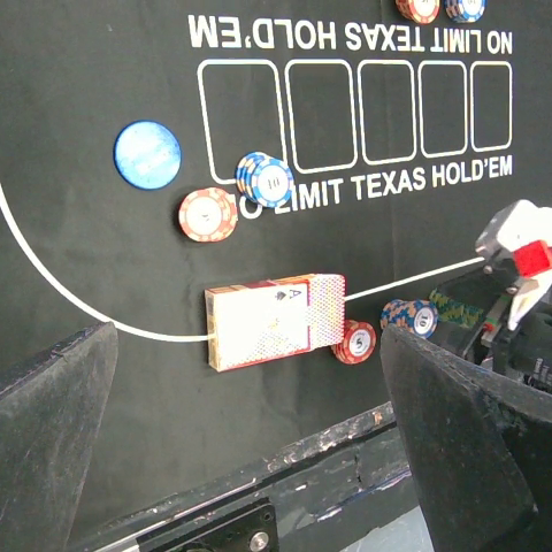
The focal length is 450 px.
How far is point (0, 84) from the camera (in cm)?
28.3
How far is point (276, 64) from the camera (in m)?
0.371
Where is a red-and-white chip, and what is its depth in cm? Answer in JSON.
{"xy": [207, 217], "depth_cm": 34.9}
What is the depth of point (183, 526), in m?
0.401
